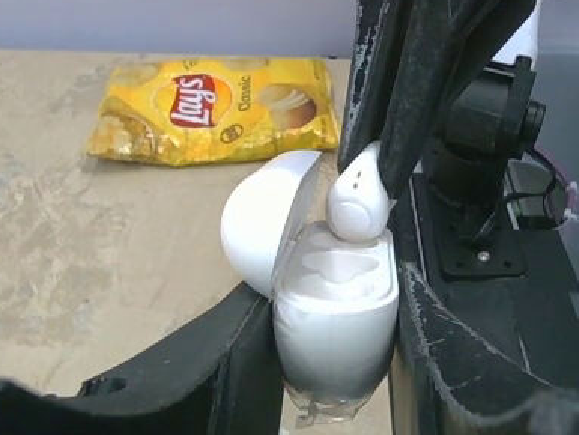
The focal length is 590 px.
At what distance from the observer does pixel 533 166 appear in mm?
546

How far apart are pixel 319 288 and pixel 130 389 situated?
44mm

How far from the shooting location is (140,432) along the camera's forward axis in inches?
1.98

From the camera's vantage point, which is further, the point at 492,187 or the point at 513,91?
the point at 492,187

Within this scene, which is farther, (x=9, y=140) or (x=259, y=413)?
(x=9, y=140)

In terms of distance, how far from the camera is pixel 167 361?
86 millimetres

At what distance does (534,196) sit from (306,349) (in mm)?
471

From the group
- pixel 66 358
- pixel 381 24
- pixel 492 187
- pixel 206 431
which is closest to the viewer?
pixel 206 431

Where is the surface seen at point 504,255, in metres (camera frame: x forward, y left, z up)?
(0.475, -0.180, -0.032)

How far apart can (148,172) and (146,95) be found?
0.305 feet

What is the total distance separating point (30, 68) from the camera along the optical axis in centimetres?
70.0

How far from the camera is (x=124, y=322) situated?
1.514 feet

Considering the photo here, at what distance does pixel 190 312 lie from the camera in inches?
18.32

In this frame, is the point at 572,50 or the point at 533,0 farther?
the point at 572,50

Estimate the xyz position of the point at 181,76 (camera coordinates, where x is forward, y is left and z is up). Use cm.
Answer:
(64.5, 11.5, 15.3)

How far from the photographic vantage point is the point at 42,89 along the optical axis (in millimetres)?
671

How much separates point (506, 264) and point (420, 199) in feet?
0.322

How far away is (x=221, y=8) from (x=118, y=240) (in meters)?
0.348

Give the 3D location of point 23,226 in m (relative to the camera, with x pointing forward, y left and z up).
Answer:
(0.531, 0.223, -0.006)

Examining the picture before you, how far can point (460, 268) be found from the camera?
18.43 inches

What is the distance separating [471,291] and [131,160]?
0.331 meters

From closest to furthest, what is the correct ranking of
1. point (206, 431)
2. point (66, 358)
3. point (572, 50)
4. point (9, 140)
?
point (206, 431) < point (66, 358) < point (9, 140) < point (572, 50)

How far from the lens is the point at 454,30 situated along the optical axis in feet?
0.401
